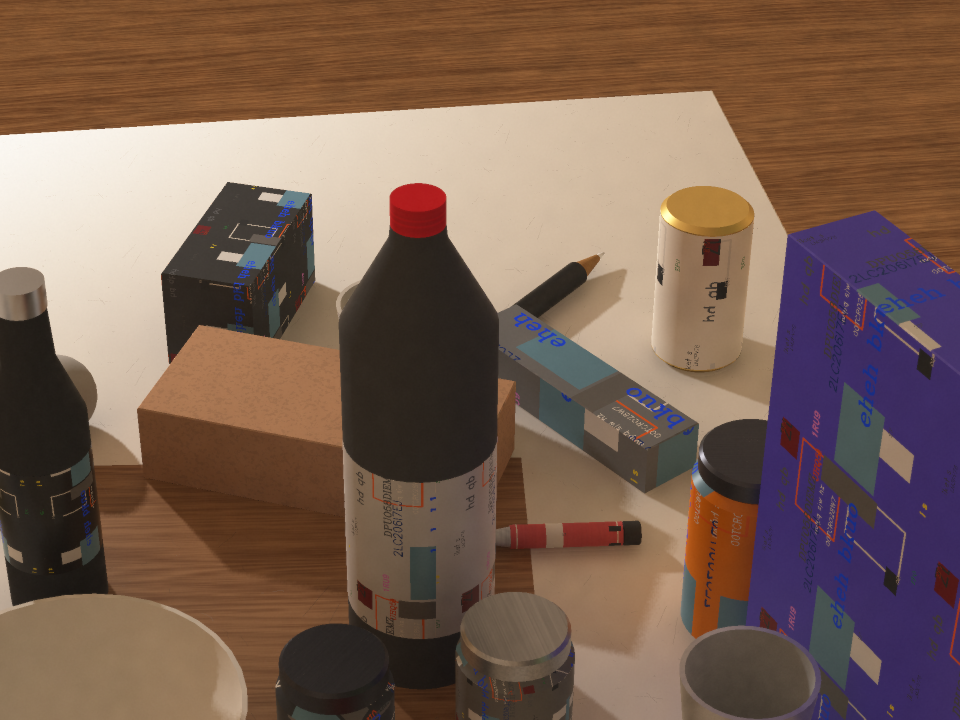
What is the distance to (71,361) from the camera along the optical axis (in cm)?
143.4

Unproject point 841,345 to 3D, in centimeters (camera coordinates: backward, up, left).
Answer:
(-106.3, 0.7, -18.3)

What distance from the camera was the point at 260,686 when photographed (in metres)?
1.249

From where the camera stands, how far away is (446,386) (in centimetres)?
112.7

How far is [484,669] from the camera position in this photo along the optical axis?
44.70 inches

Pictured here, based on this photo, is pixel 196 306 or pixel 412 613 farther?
pixel 196 306

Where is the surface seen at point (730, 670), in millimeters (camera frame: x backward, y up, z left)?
(-1153, -170, -137)

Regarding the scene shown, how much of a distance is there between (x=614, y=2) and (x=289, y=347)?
228.5 centimetres

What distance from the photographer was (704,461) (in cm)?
121.9

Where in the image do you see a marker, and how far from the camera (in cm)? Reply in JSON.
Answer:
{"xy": [570, 535], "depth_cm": 134.8}

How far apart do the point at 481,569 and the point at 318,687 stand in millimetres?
182

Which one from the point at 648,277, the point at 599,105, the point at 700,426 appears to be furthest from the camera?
the point at 599,105

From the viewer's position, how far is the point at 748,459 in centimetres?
121.9

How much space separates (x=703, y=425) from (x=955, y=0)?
2.359 m

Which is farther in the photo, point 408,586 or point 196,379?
point 196,379

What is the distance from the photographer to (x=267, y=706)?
1235 millimetres

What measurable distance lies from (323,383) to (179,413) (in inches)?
3.88

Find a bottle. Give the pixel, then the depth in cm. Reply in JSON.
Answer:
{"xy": [419, 442], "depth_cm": 114.5}

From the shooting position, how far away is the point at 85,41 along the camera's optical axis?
3471 mm
